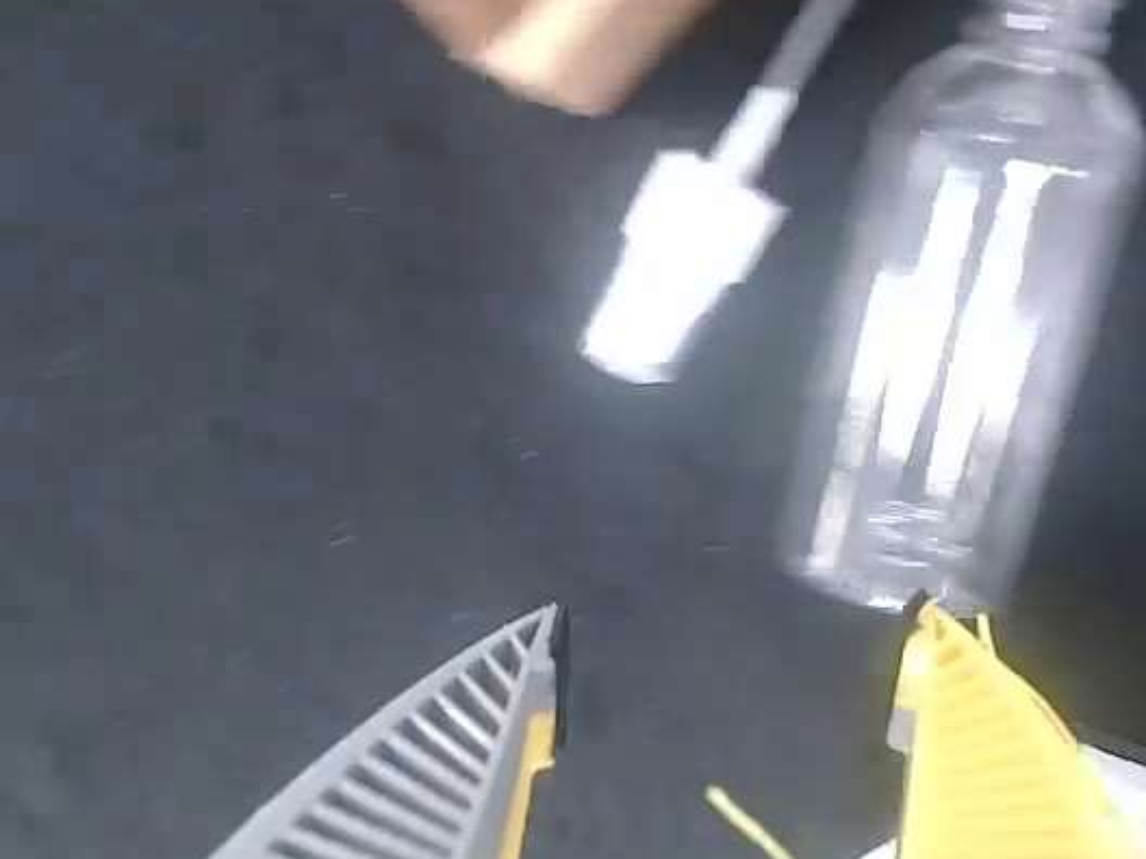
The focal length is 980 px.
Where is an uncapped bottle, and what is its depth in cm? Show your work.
Position in the image: (966, 330)
Edge pixels: (844, 251), (1095, 323)
Apparent size = √((1095 - 844)² + (323 - 251)²) = 261 px
True size ≈ 5.3 cm
Distance from the camera = focal length × true size / apparent size = 980 × 5.3 / 261 = 19.9 cm
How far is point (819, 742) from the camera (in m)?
0.231
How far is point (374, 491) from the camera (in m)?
0.237
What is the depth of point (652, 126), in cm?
20.9
